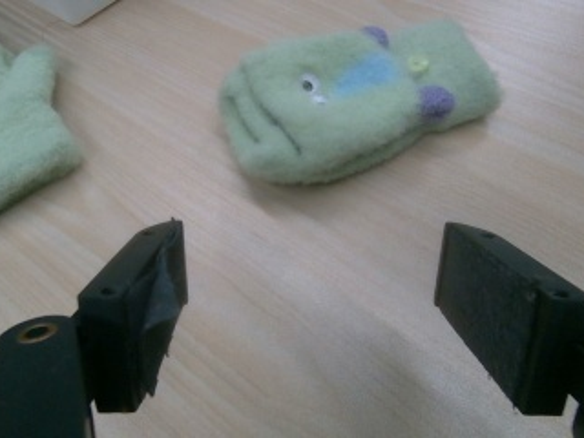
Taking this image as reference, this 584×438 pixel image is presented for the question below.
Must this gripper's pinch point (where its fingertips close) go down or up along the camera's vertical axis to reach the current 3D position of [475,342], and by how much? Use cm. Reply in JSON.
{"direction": "down", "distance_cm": 1.8}

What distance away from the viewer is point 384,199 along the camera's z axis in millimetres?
157

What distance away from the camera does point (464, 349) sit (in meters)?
0.126

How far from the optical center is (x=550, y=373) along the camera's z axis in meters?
0.069

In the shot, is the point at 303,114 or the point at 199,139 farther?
the point at 199,139

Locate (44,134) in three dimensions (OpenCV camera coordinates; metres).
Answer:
(-0.107, -0.037, 0.166)

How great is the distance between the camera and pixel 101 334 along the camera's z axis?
0.210 feet

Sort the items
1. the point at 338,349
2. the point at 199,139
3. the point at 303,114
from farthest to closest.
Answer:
1. the point at 199,139
2. the point at 303,114
3. the point at 338,349

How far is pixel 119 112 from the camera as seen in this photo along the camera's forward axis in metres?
0.192

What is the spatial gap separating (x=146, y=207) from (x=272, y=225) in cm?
5.4

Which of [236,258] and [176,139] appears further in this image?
[176,139]

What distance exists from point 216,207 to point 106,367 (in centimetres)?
10.0

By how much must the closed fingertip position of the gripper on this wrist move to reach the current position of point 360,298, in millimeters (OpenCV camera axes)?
(20, 19, 24)

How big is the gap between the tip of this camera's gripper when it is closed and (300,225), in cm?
4.1

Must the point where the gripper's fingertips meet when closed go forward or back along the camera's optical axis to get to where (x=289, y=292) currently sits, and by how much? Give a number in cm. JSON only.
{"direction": "forward", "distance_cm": 2.7}

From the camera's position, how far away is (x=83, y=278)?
148 millimetres

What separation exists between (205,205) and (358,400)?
0.092 meters

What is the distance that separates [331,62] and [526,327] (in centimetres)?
13.1

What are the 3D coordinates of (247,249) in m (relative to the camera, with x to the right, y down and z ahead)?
(-0.017, 0.011, 0.150)

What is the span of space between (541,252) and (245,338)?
0.349 feet

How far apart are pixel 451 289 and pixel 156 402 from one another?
0.314 ft

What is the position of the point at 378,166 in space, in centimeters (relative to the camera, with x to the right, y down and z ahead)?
(3.5, -2.1, 16.5)

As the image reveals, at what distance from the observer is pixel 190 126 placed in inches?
7.25

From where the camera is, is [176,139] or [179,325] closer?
[179,325]

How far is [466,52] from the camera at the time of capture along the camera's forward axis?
0.587 feet

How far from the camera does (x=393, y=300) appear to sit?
0.136 m

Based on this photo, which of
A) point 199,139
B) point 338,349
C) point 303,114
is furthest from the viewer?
point 199,139
